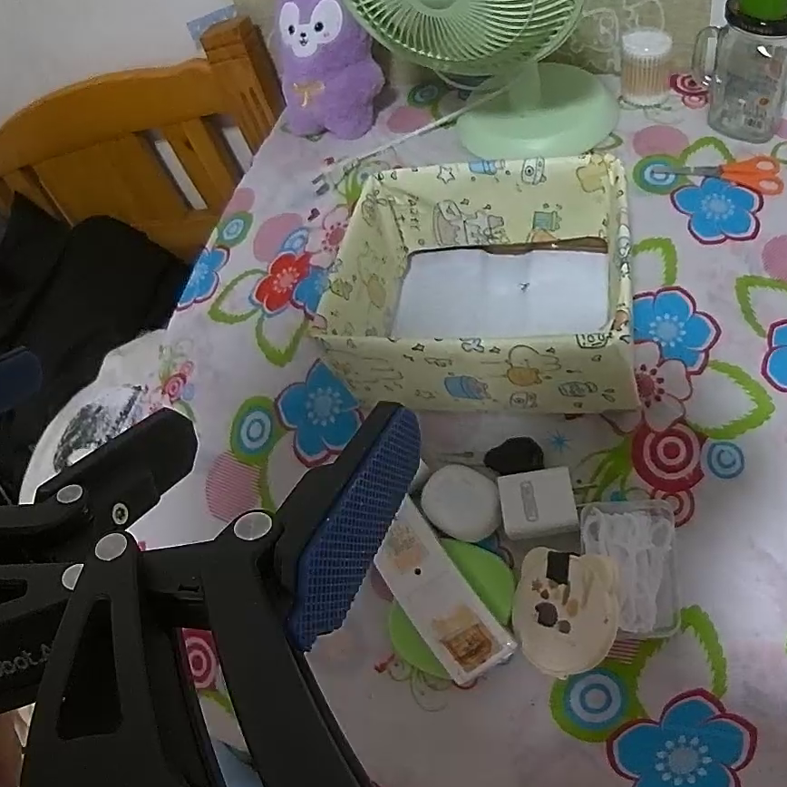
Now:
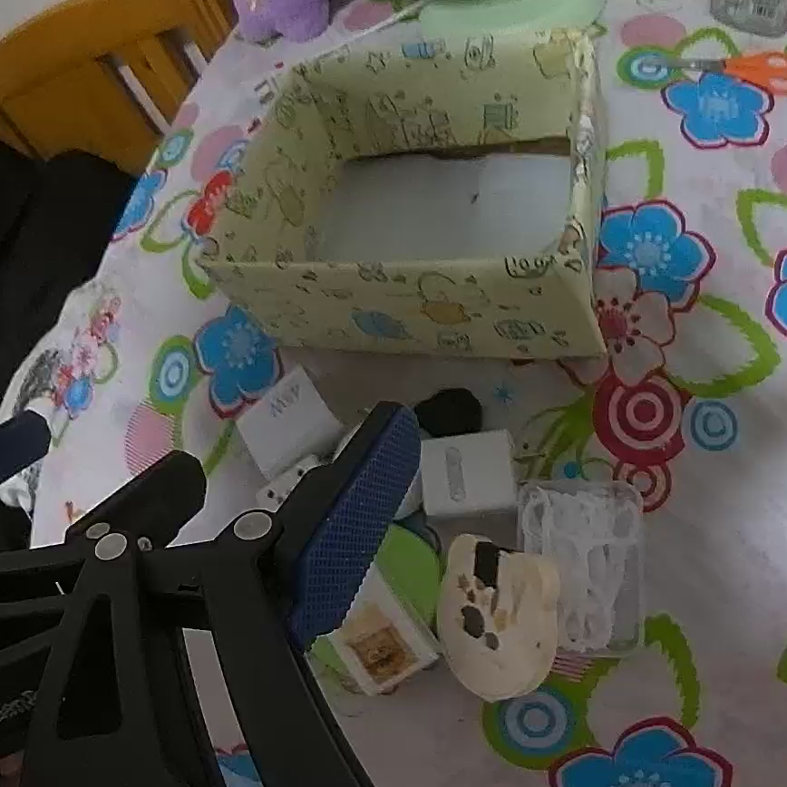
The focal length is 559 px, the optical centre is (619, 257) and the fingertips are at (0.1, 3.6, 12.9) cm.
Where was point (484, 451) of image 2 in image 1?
[551, 483]
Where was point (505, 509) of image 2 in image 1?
[569, 526]
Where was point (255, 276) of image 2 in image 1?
[367, 347]
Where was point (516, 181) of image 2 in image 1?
[559, 273]
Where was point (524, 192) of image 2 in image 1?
[567, 282]
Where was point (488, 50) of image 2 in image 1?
[540, 169]
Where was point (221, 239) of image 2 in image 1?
[328, 316]
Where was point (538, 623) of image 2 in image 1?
[605, 604]
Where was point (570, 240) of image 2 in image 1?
[622, 321]
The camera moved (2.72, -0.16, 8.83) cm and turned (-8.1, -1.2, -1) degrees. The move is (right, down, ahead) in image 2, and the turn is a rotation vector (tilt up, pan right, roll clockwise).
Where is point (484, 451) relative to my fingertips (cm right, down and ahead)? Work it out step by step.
Same point in image 1: (551, 483)
Lens distortion: small
Without the rotation = (551, 483) rotated by (8.1, 1.2, 1) degrees = (563, 394)
Shift in x = 563 − 484 = 79 px
Pixels from centre = 563 − 619 = -56 px
Depth = (focal length × move right − pixels from centre × move ahead) / shift = (559 × 2.72 − (-56) × 8.83) / 79 = (1520.48 − (-494.48)) / 79 = 2014.96 / 79 = 25.5 cm
Right of the camera ≈ -6.5 cm
Down from the camera ≈ 9.4 cm
From the fingertips = (right, down, depth) − fingertips = (-6.5, 9.4, 25.5) − (0.1, 3.6, 12.9) = (-6.6, 5.8, 12.6) cm
Between the fingers? no
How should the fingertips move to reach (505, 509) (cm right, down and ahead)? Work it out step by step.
Same point in image 1: (569, 526)
Lens distortion: too large to triangulate
Depth by eye ≈ 23.8 cm
Right of the camera ≈ -5.3 cm
Down from the camera ≈ 11.7 cm
From the fingertips = (right, down, depth) − fingertips = (-5.3, 11.7, 23.8) − (0.1, 3.6, 12.9) = (-5.4, 8.1, 10.9) cm
Between the fingers? no
